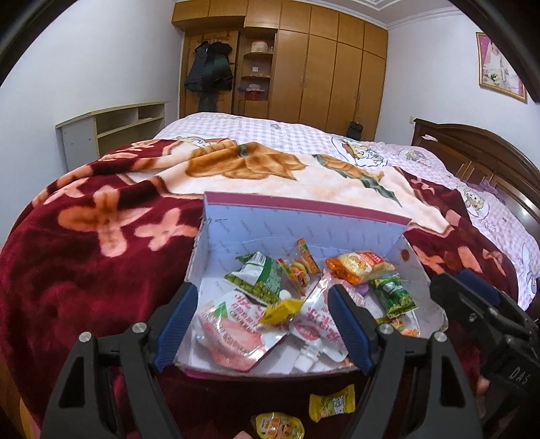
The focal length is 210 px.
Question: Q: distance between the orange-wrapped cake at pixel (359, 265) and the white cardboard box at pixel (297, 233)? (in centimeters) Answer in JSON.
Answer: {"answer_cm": 8.5}

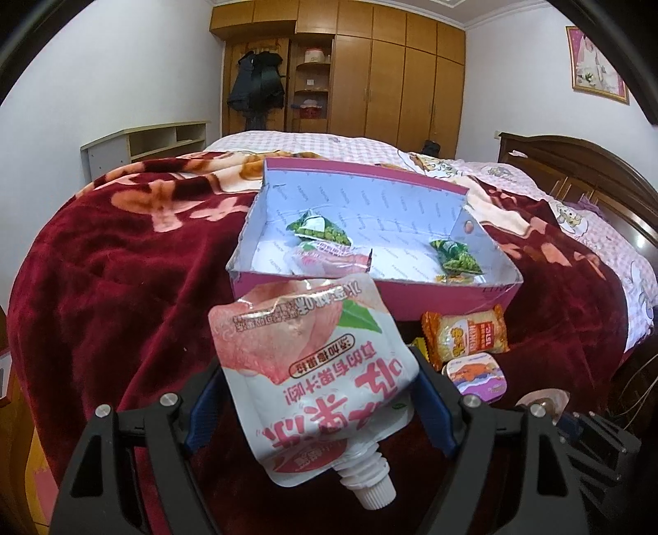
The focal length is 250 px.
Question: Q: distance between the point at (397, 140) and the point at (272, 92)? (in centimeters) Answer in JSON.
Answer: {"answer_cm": 160.6}

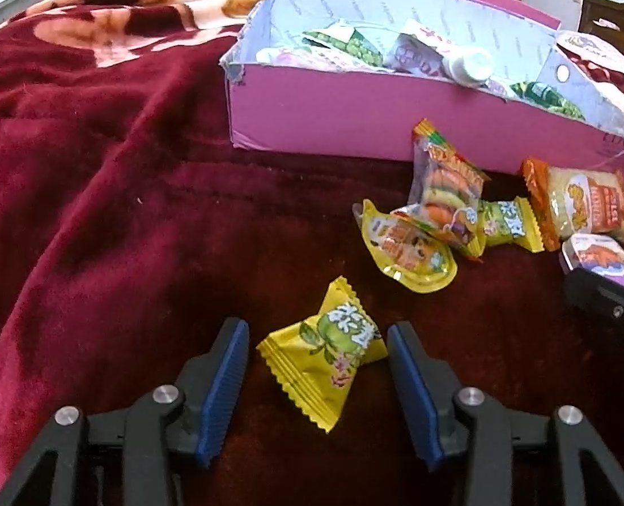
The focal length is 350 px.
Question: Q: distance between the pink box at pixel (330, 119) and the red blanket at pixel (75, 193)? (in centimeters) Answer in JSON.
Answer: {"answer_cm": 12.6}

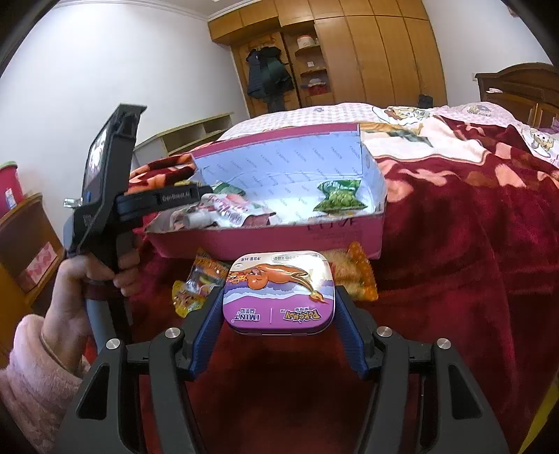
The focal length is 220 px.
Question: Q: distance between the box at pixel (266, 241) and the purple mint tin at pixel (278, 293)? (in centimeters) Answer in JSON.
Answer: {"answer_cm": 9.1}

